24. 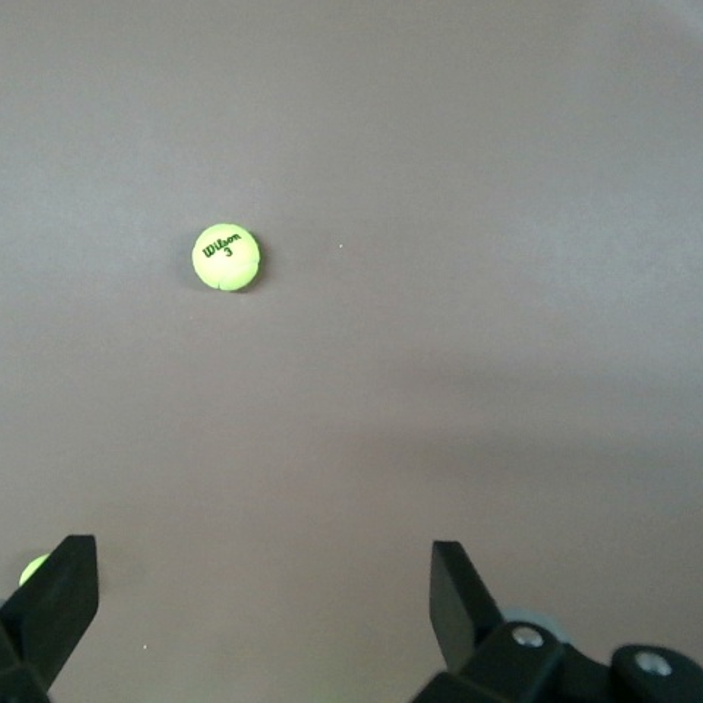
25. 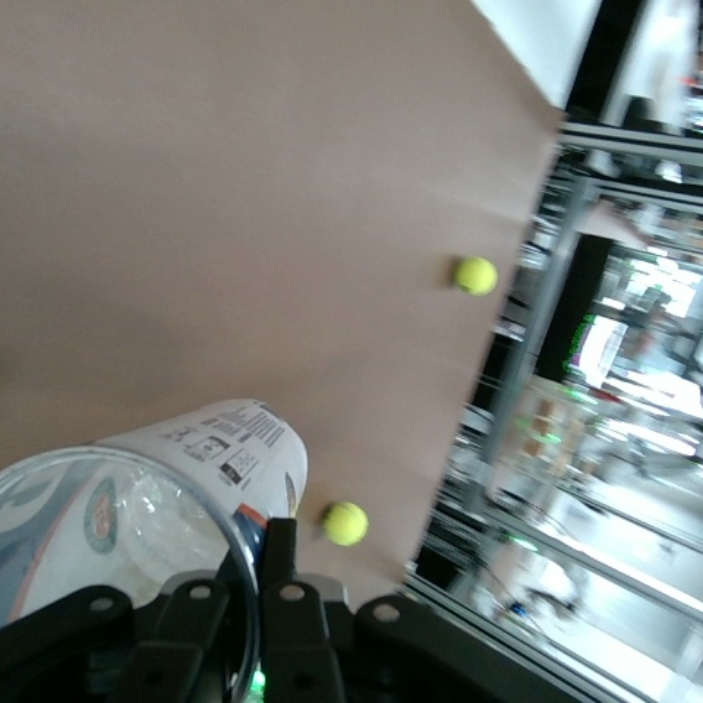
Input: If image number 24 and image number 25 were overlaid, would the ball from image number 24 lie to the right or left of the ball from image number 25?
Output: Left
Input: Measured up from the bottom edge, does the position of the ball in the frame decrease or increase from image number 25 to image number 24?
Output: Increase
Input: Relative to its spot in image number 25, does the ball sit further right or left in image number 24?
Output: Left
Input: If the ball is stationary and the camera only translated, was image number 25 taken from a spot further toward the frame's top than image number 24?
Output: Yes
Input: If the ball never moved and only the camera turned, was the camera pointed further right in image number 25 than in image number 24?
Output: No
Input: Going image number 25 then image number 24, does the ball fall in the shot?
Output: No
